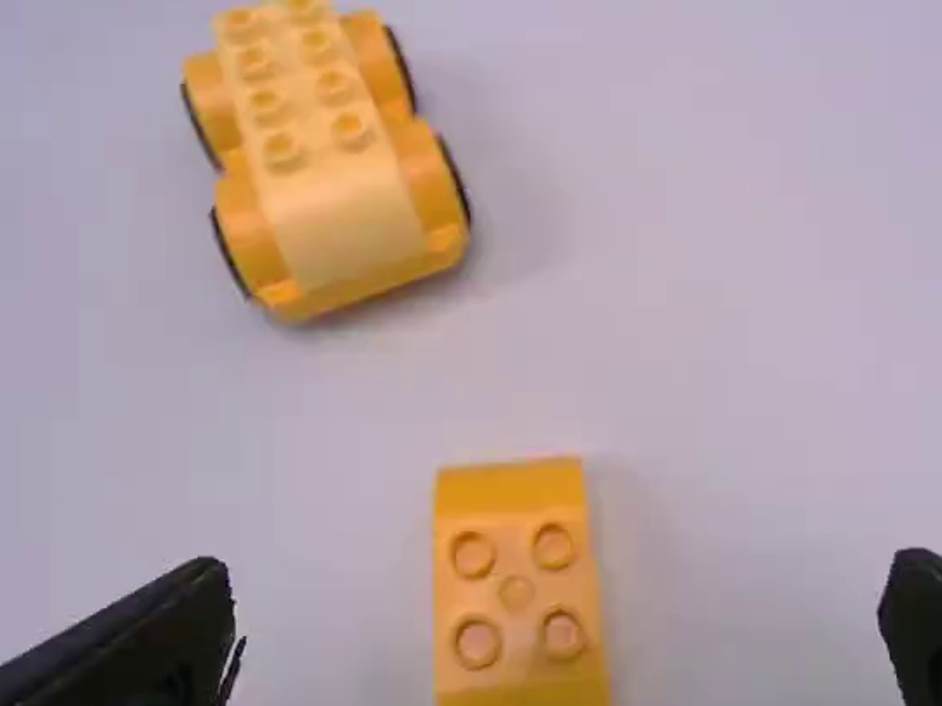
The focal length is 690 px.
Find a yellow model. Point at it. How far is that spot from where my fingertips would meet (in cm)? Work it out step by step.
Where the fingertips would meet: pixel (561, 594), depth ≈ 9.5 cm
Yellow model: pixel (341, 208), depth ≈ 15.7 cm
Ahead = object depth - fingertip depth = 15.7 - 9.5 = 6.2 cm
Right of the fingertips ≈ -5.0 cm
Down from the fingertips ≈ -6.6 cm
Distance = sqrt(ahead^2 + right^2 + down^2) = sqrt(6.2^2 + (-5.0)^2 + (-6.6)^2) = 10.3 cm
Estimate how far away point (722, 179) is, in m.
0.205
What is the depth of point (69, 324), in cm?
18.3
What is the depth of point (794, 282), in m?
0.188
